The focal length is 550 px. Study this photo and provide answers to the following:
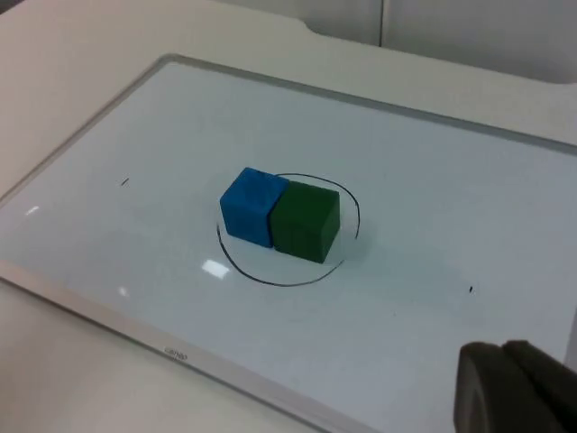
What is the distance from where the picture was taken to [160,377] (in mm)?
443

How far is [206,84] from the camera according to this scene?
716mm

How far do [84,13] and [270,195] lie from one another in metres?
0.591

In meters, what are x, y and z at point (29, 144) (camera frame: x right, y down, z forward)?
(-0.311, -0.105, 0.668)

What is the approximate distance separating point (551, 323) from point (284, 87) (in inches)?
16.39

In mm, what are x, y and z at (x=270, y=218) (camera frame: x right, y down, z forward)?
(-16, -12, 484)

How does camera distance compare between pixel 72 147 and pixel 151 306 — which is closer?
pixel 151 306

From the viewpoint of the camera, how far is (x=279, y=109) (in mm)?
663

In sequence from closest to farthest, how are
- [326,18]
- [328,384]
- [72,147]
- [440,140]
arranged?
[328,384] → [440,140] → [72,147] → [326,18]

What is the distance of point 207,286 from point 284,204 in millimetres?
102

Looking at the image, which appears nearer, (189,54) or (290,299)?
(290,299)

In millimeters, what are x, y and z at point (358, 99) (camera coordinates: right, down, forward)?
(85, -159, 660)

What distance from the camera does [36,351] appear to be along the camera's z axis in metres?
0.472

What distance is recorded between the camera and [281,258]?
20.07 inches

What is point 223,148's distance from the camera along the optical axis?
62.5 centimetres

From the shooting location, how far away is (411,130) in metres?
0.614

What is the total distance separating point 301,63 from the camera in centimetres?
72.9

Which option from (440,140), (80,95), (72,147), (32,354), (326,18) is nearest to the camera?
(32,354)

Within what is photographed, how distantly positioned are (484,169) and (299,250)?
217 mm

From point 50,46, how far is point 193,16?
216 millimetres

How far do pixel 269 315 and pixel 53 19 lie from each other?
26.88 inches

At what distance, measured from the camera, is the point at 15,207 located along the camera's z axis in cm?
59.5

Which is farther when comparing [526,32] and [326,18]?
[326,18]
